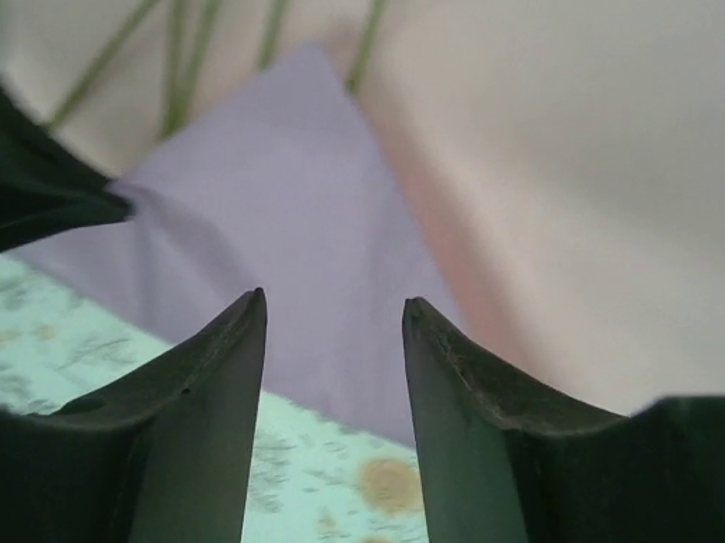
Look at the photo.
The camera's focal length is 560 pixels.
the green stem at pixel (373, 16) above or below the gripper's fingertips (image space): above
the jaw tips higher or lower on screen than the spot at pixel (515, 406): higher
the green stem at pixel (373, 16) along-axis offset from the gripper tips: 19 cm
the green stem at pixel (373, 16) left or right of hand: right
